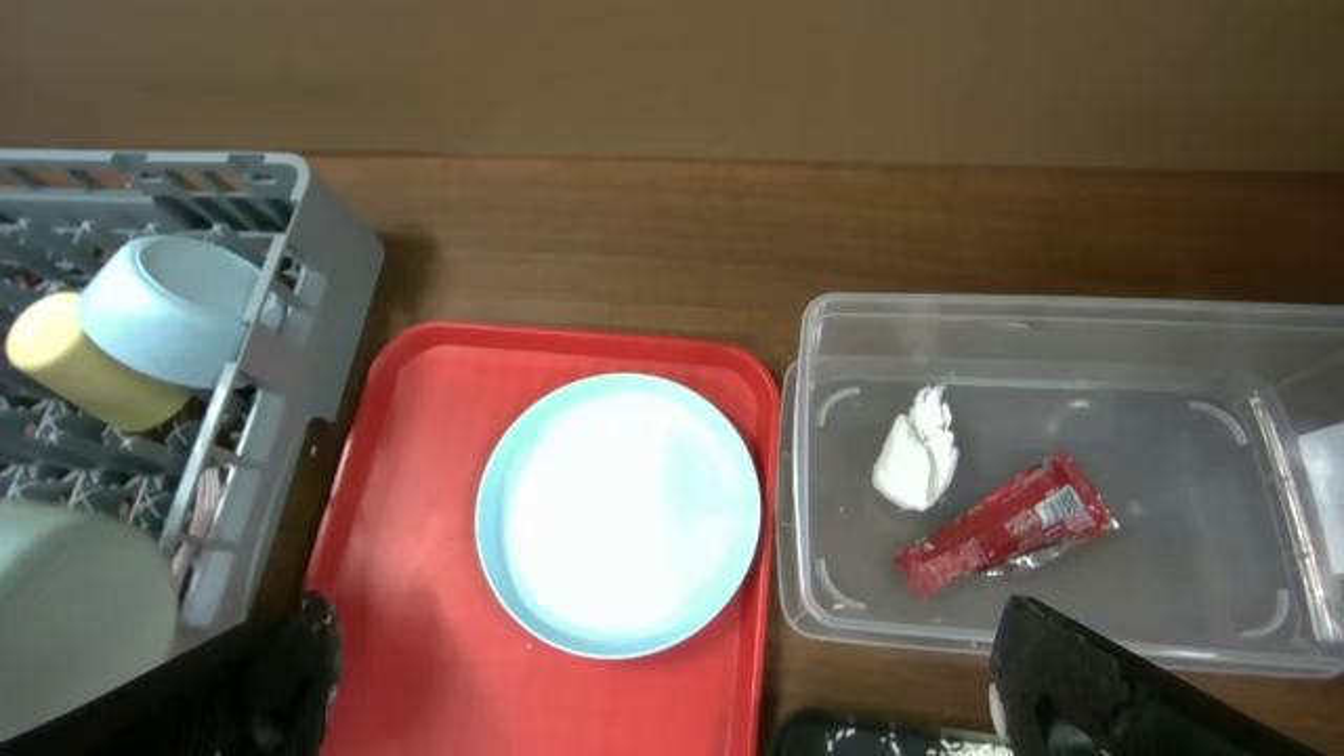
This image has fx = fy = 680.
width (the round light blue plate) (centimetres): 18.4
